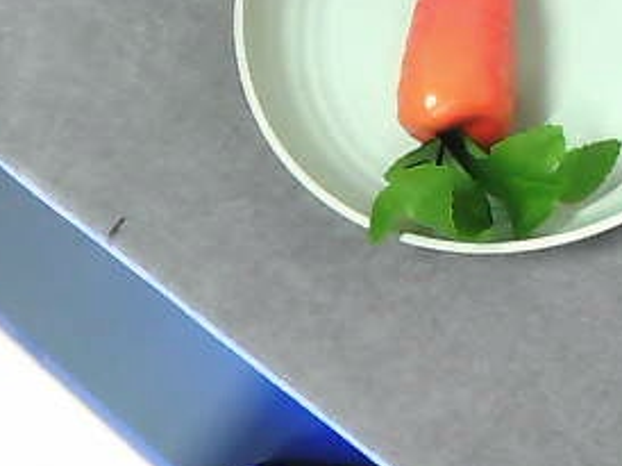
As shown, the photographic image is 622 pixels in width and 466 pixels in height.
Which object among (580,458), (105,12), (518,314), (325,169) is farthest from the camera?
(105,12)

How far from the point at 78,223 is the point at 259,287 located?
0.270 feet

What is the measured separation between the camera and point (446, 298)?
0.359 m

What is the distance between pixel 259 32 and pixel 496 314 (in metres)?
0.141

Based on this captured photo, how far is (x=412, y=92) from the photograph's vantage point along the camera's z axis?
350 mm

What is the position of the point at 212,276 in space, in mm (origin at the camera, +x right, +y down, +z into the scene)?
(-37, 16, 391)

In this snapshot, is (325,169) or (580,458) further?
(325,169)

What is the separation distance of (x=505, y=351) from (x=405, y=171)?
0.070 meters

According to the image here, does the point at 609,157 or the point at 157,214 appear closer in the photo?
the point at 609,157

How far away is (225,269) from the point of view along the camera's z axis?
39.0 cm

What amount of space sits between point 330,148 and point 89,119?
0.107 m

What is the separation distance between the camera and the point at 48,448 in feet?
1.265

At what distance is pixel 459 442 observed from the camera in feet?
1.116

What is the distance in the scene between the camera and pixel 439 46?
34.7 centimetres

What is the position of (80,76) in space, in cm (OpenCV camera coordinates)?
(-9.2, -6.2, 43.9)

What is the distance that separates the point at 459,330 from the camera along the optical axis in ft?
1.160

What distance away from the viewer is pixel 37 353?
405 mm

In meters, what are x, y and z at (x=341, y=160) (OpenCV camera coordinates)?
(0.011, -0.027, 0.382)

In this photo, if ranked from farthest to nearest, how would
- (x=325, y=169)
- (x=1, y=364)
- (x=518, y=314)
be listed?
(x=1, y=364), (x=325, y=169), (x=518, y=314)

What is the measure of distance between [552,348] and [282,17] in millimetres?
167

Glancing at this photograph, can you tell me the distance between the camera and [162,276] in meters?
0.398

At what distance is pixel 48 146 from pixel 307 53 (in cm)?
11.3

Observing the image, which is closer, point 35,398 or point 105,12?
point 35,398
